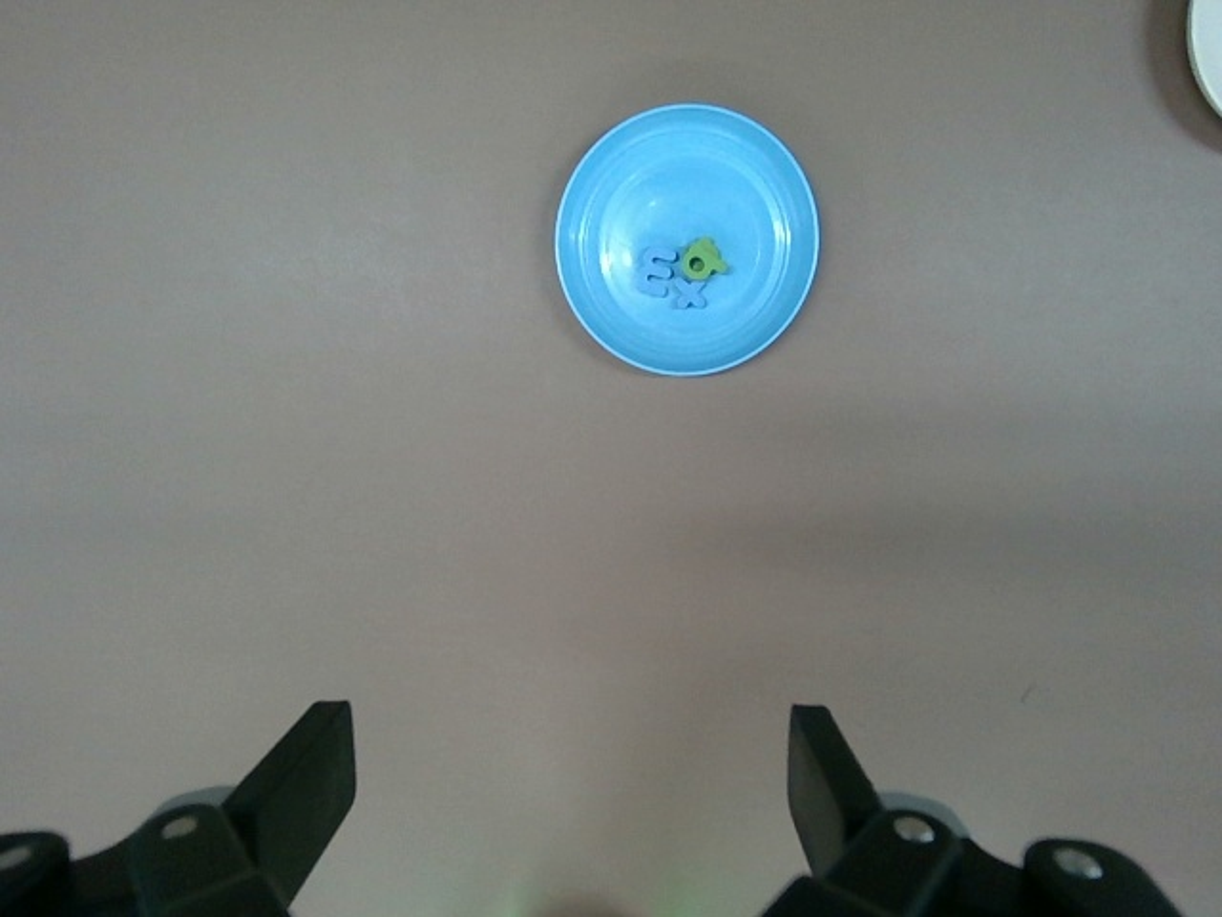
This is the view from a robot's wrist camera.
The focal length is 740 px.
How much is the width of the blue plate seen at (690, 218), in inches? approximately 7.9 in
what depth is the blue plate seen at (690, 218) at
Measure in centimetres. approximately 57.4 cm
